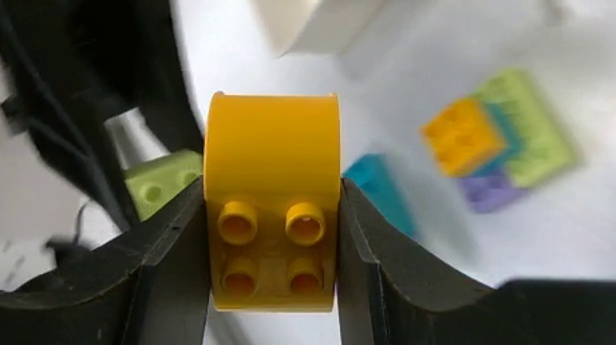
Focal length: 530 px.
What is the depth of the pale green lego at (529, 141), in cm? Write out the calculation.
Actual span ≈ 6.3 cm
Edge pixels: (494, 77), (549, 177)
Apparent span = √((549 - 494)² + (177 - 77)²) = 114 px
Depth = focal length · actual span / apparent span = 530 · 6.3 / 114 = 29.3 cm
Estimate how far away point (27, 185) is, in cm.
82.9
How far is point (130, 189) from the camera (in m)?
0.216
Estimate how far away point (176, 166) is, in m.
0.223
